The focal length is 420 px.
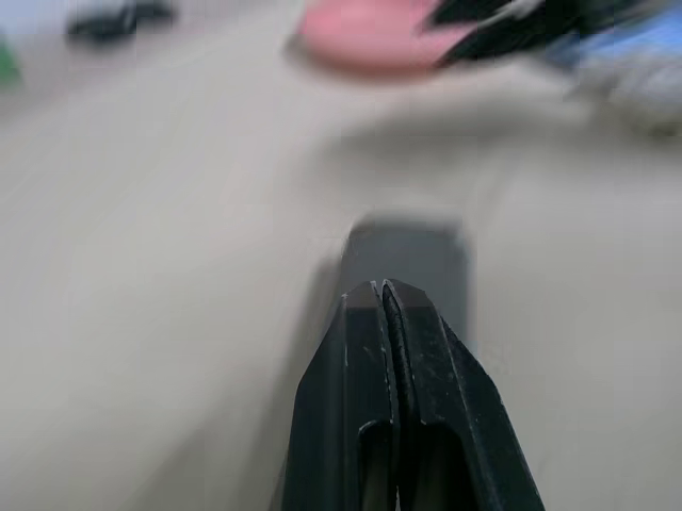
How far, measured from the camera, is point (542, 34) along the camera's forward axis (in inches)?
8.74

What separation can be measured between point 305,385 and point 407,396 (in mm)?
15

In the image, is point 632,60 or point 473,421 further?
point 632,60

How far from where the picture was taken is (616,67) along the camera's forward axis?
0.996ft

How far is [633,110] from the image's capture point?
298mm

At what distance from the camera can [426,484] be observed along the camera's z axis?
0.060 m

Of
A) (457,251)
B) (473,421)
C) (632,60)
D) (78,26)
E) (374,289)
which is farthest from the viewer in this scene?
(78,26)

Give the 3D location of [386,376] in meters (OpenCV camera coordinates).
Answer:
(0.007, 0.018, 0.062)

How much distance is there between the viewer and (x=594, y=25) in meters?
0.222

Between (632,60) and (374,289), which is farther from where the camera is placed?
(632,60)

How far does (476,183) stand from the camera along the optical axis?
0.258 metres

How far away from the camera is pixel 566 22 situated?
218 mm

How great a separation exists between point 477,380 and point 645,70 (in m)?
0.332

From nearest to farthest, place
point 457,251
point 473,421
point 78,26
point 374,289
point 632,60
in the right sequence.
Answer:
point 473,421
point 374,289
point 457,251
point 632,60
point 78,26

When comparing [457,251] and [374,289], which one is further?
[457,251]

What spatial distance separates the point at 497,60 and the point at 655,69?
140mm

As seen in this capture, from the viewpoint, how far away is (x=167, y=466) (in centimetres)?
15.4

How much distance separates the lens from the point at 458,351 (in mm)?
68

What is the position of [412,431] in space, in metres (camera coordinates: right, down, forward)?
(0.010, 0.024, 0.058)

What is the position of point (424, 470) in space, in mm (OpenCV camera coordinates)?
(12, 30, 59)
